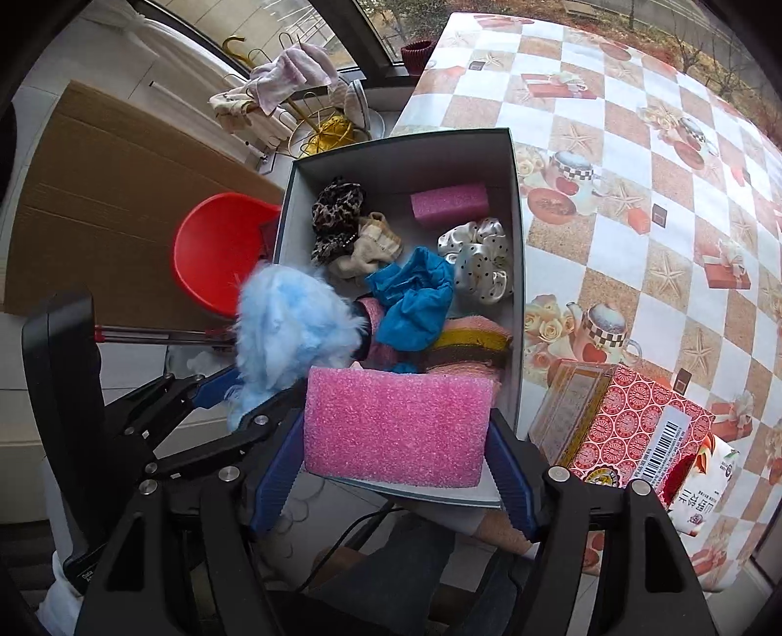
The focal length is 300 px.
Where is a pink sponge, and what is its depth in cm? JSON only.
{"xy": [414, 429], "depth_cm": 10.3}
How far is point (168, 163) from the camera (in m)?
0.512
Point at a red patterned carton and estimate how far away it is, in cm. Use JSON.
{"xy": [606, 422], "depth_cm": 11.2}
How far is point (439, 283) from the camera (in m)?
0.235
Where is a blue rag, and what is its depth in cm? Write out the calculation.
Location: (416, 292)
Opposite edges: (407, 262), (421, 350)
Size in the image = √((421 − 407)² + (350 − 262)²) = 89 px
True size ≈ 7.3 cm
Depth = focal length × true size ÷ size in the image = 300 × 7.3 ÷ 89 = 24.6 cm
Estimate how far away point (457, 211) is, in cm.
25.0
